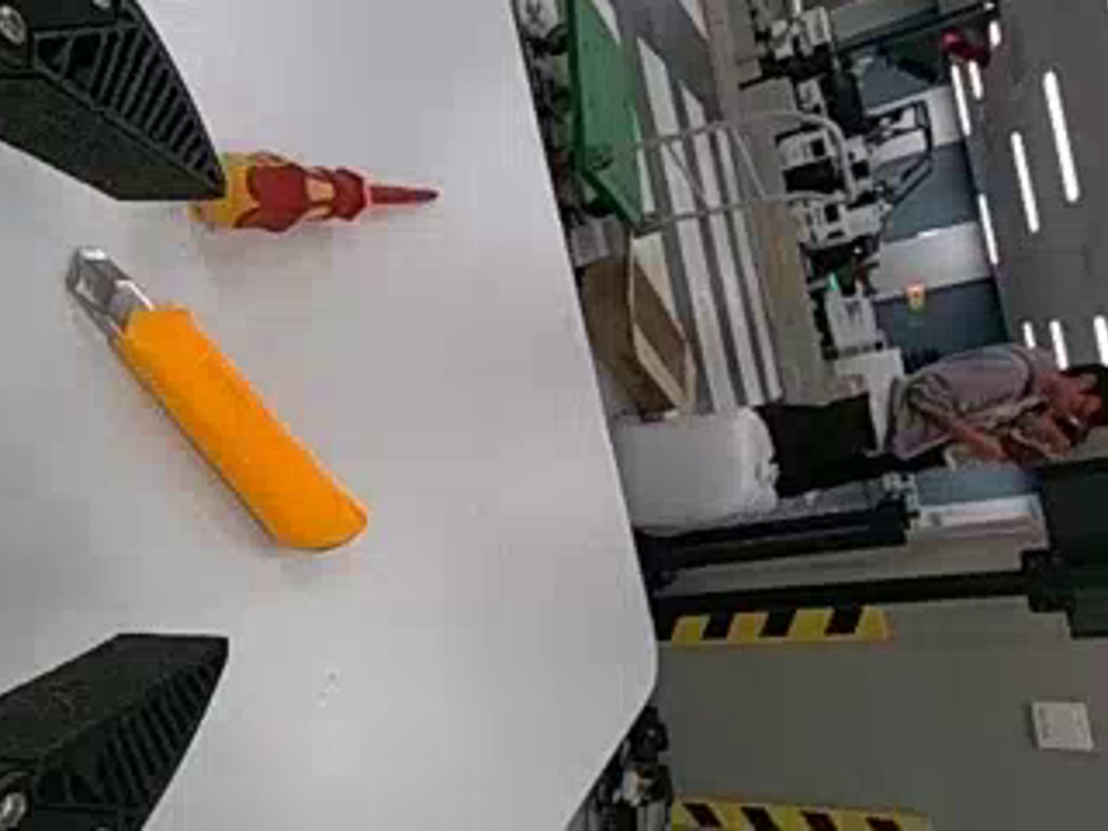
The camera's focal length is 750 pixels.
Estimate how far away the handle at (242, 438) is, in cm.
28.6
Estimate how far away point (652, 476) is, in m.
2.449
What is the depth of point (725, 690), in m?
2.409
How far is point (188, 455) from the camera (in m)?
0.283
